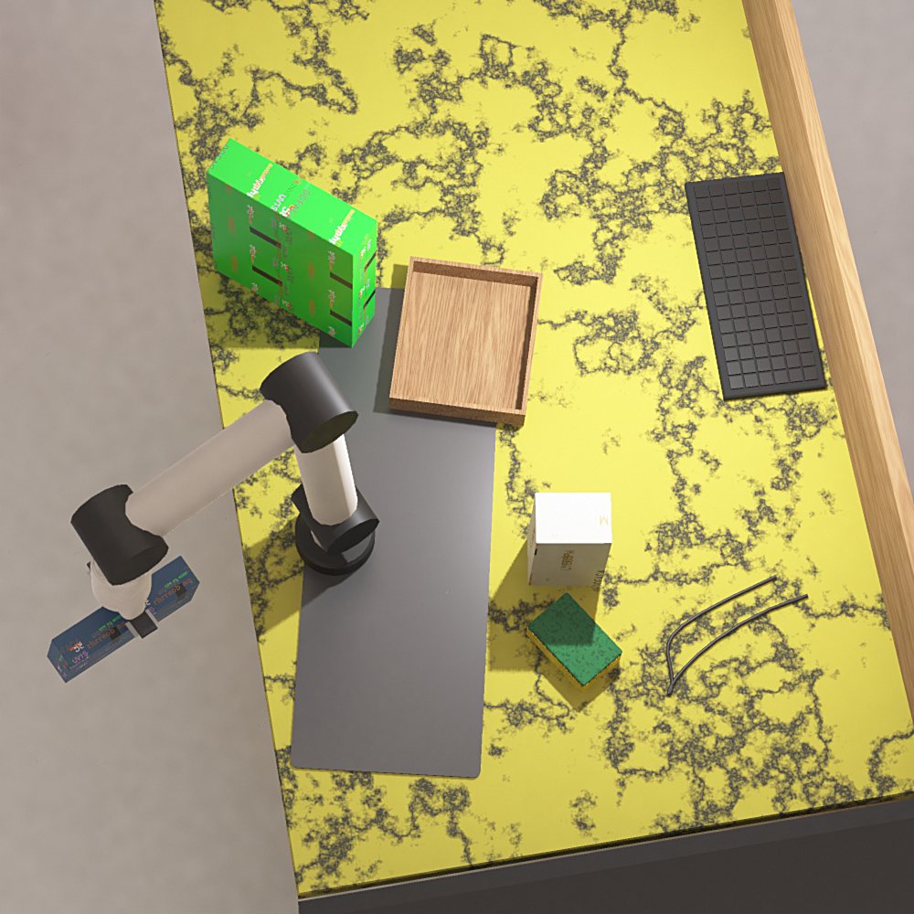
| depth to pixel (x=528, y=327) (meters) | 3.8 |
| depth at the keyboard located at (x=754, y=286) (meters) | 3.8 |
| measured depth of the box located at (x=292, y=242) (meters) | 3.6 |
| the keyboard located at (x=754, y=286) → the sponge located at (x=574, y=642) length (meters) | 0.5 |
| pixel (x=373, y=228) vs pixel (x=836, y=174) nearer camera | pixel (x=373, y=228) |
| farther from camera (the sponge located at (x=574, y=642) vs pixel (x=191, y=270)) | pixel (x=191, y=270) |
